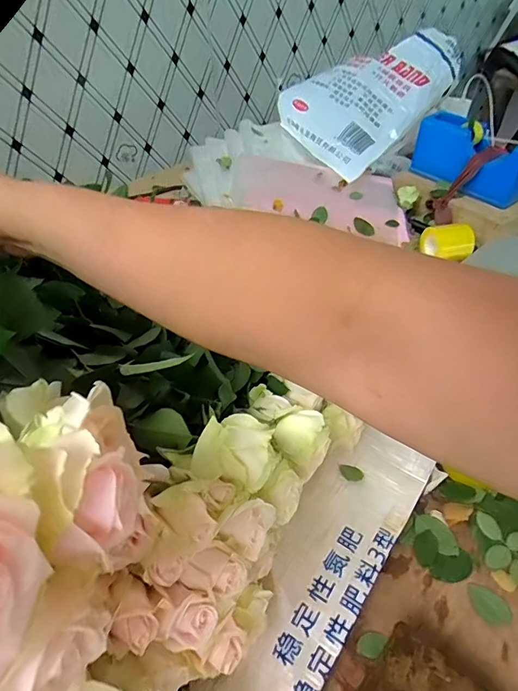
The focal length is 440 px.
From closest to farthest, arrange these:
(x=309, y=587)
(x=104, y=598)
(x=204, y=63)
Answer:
(x=104, y=598) → (x=309, y=587) → (x=204, y=63)

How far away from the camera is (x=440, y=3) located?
1.69m

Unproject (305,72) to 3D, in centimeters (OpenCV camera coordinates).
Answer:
(14.8, -86.8, 138.5)

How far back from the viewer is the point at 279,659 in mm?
331

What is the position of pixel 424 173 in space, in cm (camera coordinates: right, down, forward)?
(31.7, -33.0, 83.6)

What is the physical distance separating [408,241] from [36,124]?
835 millimetres

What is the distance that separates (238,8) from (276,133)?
478 mm

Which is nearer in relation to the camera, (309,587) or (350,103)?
(309,587)

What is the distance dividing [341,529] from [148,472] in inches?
8.41

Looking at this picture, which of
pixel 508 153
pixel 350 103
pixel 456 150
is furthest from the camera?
pixel 350 103

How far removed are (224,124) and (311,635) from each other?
4.218 ft

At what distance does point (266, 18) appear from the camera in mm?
1207

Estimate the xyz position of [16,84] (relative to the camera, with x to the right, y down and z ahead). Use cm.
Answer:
(-50.1, -53.9, 90.0)

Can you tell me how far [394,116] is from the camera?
0.83 m

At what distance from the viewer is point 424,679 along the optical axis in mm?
299

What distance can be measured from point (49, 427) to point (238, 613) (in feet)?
0.71

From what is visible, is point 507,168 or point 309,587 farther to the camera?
point 507,168

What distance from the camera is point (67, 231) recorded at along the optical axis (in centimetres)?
23.7

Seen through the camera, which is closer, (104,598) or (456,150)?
(104,598)

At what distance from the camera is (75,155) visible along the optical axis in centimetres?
104.7

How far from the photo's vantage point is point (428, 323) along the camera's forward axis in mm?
179

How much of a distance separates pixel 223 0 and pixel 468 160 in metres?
0.81

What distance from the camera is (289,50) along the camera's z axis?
1324 millimetres
